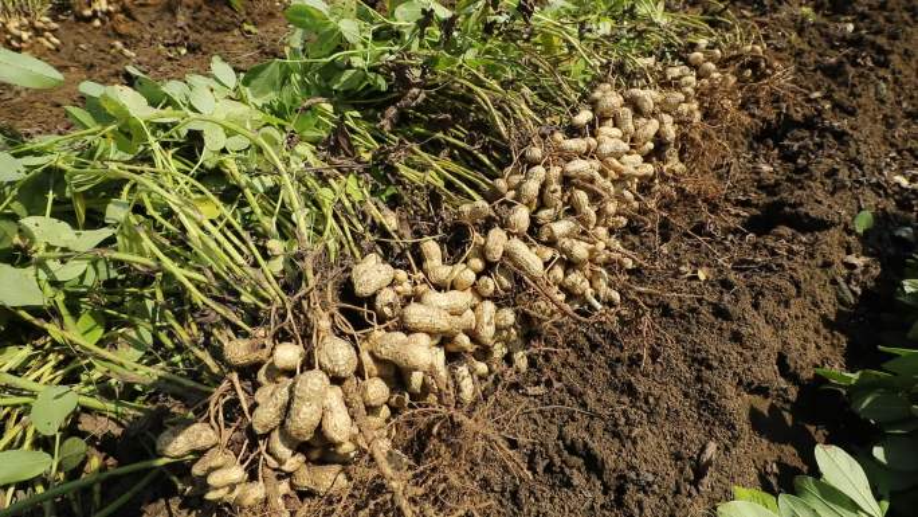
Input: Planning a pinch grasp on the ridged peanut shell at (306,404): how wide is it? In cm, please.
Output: 1.6 cm wide.
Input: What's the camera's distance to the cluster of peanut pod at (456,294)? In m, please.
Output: About 0.405 m.
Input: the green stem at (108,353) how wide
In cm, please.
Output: Probably around 0.5 cm.
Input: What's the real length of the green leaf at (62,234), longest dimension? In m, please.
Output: I'd say 0.052 m.
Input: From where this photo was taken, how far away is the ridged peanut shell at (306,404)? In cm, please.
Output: It's roughly 33.2 cm from the lens.
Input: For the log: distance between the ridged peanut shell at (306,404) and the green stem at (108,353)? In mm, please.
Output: Close to 122 mm.
